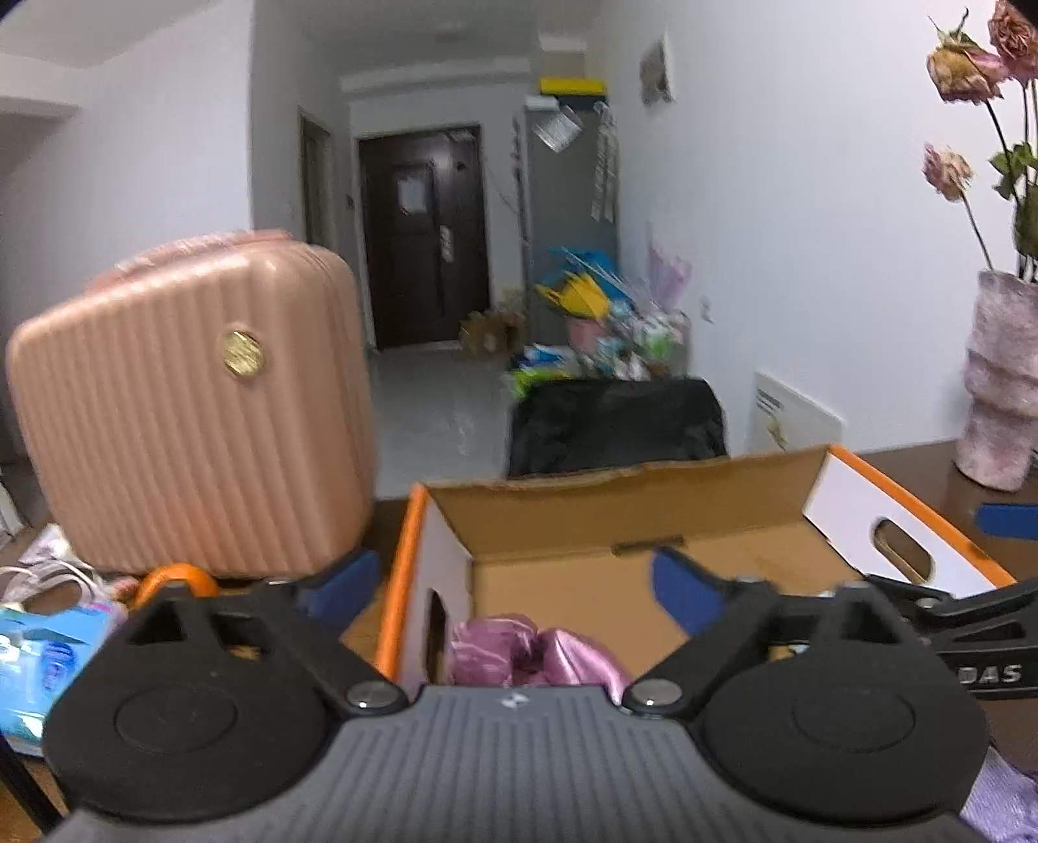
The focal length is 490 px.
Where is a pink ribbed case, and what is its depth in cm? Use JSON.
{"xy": [163, 454], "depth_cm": 26.1}
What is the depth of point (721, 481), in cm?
33.3
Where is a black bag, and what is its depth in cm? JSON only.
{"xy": [571, 425], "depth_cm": 111.2}
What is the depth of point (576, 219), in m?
2.593
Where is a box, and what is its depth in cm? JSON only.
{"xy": [560, 551], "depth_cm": 34.3}
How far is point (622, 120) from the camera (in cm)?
218.9
